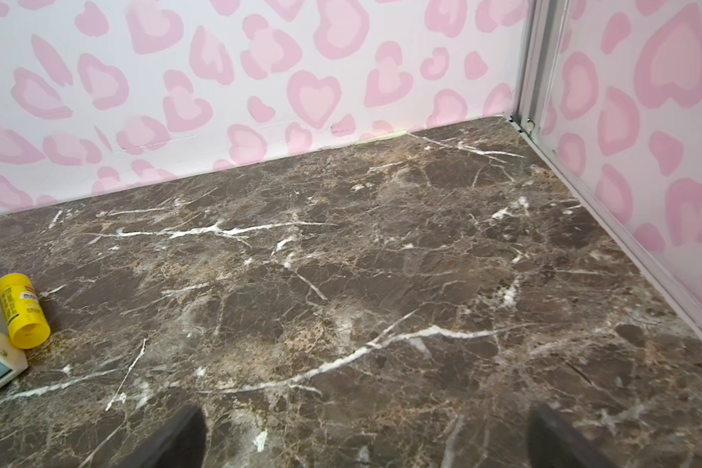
How far forward must the end effector still travel before its fingertips draw even with the yellow glue stick? In cm, please. Don't use digits.
=> sixteen centimetres
Relative to the gripper, how far over to the left or right is the yellow glue stick? In cm, please. Don't use digits.
=> left thirty centimetres
